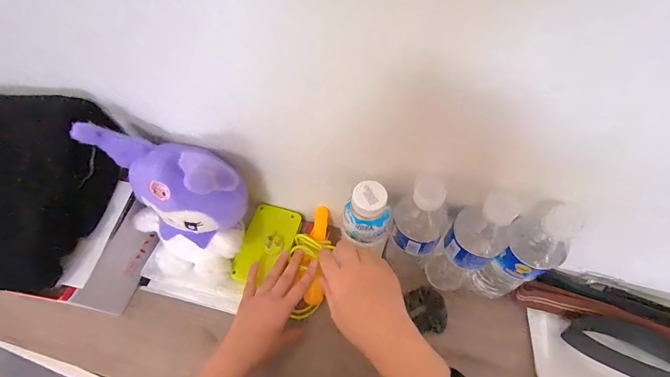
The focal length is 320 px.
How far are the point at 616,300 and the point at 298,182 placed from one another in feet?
1.645

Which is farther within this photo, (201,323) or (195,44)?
(201,323)

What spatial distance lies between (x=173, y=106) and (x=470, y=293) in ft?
1.693

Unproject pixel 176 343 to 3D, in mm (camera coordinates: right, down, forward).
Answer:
(-279, 272, 555)

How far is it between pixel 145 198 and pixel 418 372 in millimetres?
388

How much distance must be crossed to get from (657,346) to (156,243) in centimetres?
74.4

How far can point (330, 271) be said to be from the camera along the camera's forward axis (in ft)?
1.146

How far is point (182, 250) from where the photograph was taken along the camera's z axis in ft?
1.550

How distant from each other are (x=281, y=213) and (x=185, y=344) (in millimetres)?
295

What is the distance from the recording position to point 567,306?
0.462 metres

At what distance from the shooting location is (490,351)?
44.9 cm

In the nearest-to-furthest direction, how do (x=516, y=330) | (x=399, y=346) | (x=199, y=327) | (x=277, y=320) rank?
(x=399, y=346) < (x=277, y=320) < (x=516, y=330) < (x=199, y=327)

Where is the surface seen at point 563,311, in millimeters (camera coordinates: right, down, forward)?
(334, 181, 463)

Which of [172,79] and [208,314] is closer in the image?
[172,79]

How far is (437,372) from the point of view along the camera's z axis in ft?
0.906

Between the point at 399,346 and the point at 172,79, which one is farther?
the point at 172,79

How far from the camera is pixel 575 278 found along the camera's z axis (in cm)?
46.7

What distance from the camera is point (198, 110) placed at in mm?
446

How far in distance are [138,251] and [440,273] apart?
1.598ft

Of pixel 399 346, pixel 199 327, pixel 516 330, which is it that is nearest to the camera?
pixel 399 346

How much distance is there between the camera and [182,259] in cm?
48.2

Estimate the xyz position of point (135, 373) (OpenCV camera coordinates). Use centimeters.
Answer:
(-32.9, 30.6, 52.1)

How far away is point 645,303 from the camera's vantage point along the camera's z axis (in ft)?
1.431
